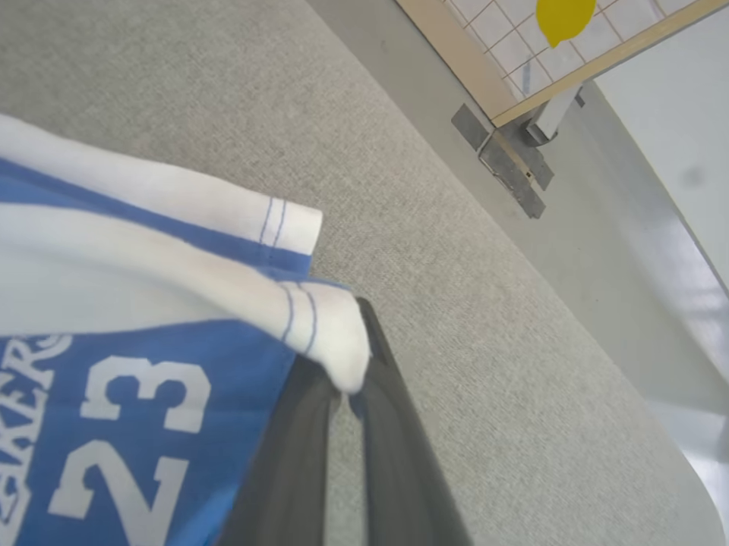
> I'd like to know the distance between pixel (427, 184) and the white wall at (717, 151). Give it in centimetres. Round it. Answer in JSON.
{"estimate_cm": 76}
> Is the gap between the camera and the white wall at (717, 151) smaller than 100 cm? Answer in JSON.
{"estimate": true}
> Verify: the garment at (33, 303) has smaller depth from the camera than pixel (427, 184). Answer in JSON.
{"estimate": true}
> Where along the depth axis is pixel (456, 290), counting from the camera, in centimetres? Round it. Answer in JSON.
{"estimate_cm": 17}
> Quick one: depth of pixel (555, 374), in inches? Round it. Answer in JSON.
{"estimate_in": 8}
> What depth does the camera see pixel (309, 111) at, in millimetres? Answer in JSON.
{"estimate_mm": 149}
